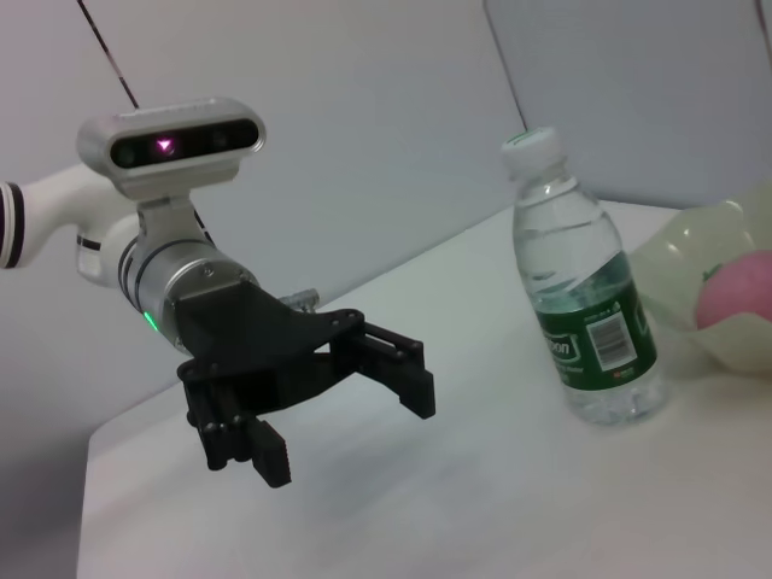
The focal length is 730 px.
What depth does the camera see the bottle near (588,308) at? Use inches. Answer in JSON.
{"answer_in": 16}
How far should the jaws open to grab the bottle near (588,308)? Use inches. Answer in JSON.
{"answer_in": 2}
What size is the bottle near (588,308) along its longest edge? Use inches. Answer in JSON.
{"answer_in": 7}
